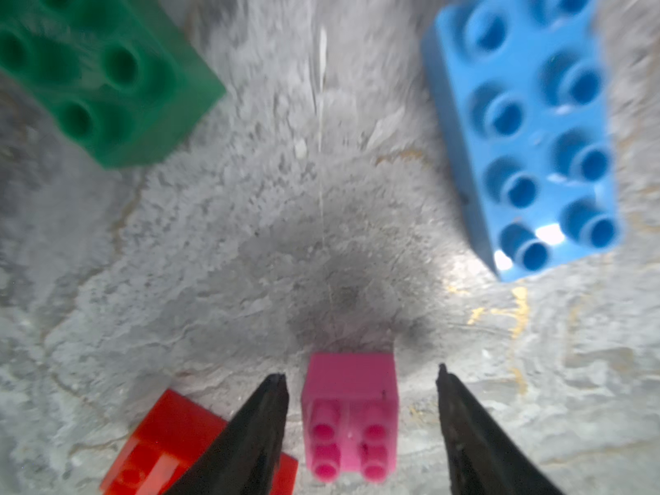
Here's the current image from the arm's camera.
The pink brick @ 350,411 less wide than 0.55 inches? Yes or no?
no
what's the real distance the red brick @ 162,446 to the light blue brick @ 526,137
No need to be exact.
Taking depth into account, the red brick @ 162,446 and the light blue brick @ 526,137 are 6 inches apart.
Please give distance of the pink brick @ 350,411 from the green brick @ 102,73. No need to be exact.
The vector from the pink brick @ 350,411 to the green brick @ 102,73 has a length of 4 inches.
